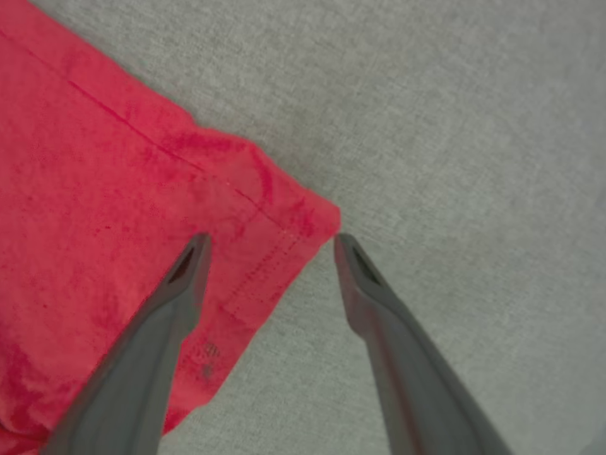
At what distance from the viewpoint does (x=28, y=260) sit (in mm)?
108

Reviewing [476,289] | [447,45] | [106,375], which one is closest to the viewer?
[106,375]

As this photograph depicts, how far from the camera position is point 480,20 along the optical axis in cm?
13.1

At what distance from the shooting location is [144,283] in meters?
0.12

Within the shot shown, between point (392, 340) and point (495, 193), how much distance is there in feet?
0.36

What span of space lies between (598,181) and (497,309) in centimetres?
8.0

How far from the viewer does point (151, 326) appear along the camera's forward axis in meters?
0.07

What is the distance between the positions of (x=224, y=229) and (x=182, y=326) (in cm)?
5.0

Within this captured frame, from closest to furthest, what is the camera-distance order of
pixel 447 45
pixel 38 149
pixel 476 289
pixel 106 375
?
pixel 106 375, pixel 38 149, pixel 447 45, pixel 476 289

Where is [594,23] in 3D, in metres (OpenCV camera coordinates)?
(0.132, -0.092, 0.145)

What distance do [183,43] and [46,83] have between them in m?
0.05

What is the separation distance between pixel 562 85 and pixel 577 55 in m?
0.02

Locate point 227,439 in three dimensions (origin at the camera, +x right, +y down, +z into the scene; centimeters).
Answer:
(-4.0, 11.2, 15.8)

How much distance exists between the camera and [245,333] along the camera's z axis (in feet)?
0.43

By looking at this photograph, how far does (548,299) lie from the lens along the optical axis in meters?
0.17

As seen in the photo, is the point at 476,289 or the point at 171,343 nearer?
the point at 171,343

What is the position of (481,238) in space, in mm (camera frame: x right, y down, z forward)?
(83, 5, 154)

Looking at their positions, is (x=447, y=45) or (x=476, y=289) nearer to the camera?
(x=447, y=45)

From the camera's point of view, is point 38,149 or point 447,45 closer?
point 38,149

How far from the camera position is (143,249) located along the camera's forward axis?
4.62 inches

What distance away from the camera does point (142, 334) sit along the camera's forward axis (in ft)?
0.22

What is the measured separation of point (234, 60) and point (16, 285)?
0.12 metres

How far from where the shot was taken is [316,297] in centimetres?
14.3
